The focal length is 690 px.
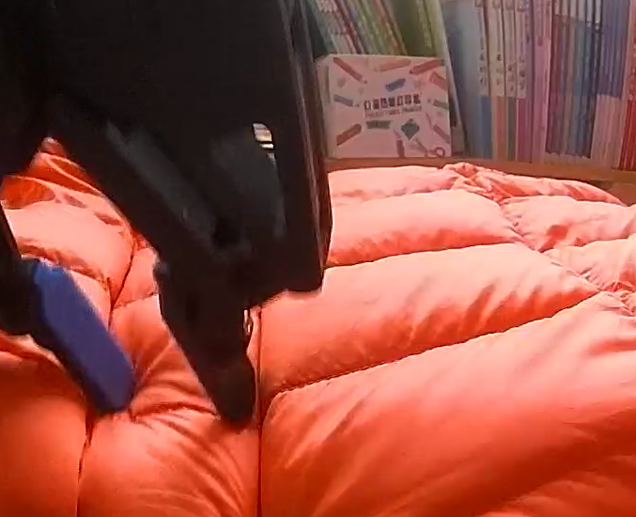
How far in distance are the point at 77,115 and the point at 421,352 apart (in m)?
0.108

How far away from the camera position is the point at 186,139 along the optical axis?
0.121 metres

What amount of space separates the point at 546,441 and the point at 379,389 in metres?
0.044

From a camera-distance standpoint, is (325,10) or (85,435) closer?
(85,435)

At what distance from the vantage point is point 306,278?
14.8cm

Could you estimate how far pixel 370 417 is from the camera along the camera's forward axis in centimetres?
16.4

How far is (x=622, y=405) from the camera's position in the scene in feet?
0.488

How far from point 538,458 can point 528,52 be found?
60.9cm

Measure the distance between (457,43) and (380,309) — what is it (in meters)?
0.546

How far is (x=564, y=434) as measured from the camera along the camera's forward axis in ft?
0.483

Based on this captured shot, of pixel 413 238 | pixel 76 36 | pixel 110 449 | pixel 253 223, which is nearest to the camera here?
pixel 76 36

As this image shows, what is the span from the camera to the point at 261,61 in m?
0.106

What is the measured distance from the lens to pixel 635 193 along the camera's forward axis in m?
0.684

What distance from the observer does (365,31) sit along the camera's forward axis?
684mm

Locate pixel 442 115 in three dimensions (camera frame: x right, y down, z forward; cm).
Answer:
(11.7, -13.3, 64.1)

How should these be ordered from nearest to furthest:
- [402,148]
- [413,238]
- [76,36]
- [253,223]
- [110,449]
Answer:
1. [76,36]
2. [253,223]
3. [110,449]
4. [413,238]
5. [402,148]

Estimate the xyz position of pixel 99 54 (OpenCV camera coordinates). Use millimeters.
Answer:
(-33, -34, 107)

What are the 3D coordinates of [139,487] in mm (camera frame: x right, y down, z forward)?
(-40, 52, 153)

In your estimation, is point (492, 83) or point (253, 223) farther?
point (492, 83)

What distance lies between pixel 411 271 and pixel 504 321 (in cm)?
3.8

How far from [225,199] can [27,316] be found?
0.225 ft

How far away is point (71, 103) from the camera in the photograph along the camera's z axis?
0.115 metres

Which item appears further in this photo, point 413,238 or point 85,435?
point 413,238
